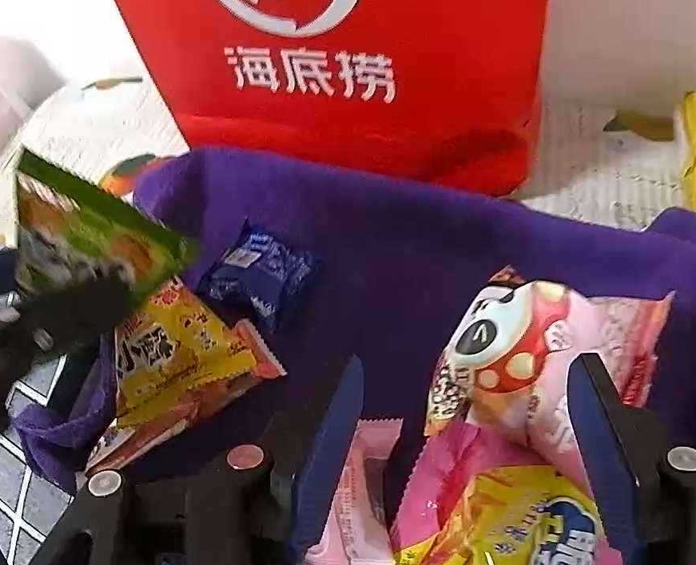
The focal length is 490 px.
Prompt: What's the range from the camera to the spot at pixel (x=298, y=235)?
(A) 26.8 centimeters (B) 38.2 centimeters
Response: (A)

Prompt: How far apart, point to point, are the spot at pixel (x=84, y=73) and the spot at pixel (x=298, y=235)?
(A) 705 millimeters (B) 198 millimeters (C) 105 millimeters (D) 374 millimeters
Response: (D)

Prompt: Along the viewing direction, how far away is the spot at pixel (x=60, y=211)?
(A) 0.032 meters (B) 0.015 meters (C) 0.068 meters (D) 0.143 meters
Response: (D)

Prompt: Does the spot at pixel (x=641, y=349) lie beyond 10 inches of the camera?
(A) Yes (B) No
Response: (B)

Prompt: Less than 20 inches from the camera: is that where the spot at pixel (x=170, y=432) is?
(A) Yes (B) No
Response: (A)

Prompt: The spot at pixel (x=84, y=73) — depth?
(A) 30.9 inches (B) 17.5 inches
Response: (B)

